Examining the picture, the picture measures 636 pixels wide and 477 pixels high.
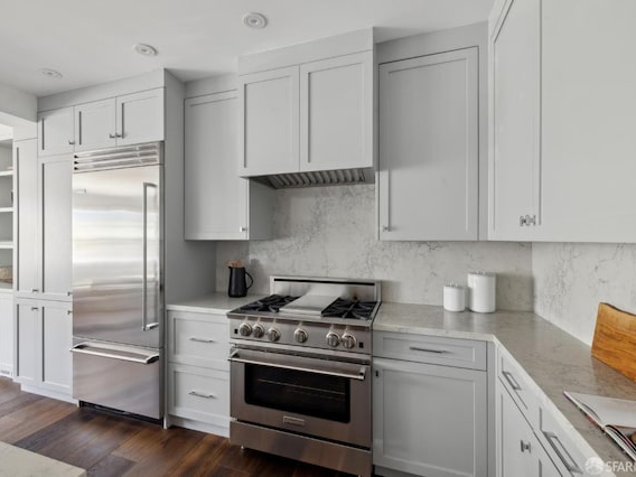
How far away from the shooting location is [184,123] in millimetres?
2530

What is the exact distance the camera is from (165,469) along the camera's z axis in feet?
6.28

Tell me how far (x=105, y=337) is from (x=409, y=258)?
2397 mm

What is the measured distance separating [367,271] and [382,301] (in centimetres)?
25

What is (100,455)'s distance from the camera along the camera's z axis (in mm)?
2024

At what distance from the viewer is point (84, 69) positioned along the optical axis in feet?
7.60

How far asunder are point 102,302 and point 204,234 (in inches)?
37.1

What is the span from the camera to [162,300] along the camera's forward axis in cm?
229

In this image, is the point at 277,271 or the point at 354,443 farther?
the point at 277,271

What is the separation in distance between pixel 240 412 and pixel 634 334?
195cm

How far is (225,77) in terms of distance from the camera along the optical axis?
2.43 m

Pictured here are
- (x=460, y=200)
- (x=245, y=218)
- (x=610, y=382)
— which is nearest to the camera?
(x=610, y=382)

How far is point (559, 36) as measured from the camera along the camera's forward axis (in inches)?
44.2

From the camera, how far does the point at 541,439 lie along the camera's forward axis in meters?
1.08

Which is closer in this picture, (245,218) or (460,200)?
(460,200)

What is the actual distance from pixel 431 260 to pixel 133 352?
2300 mm

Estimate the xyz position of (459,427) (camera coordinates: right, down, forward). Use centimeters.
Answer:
(73, 98, 171)

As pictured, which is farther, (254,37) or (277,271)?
(277,271)

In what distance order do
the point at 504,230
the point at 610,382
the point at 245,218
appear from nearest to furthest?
the point at 610,382 → the point at 504,230 → the point at 245,218

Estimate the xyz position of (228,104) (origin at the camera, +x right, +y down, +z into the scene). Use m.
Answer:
(-0.68, -1.02, 2.42)

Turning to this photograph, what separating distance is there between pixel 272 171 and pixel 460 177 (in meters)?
1.18

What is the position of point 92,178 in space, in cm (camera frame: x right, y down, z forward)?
(-178, -47, 244)

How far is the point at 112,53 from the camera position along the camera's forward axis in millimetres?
2123
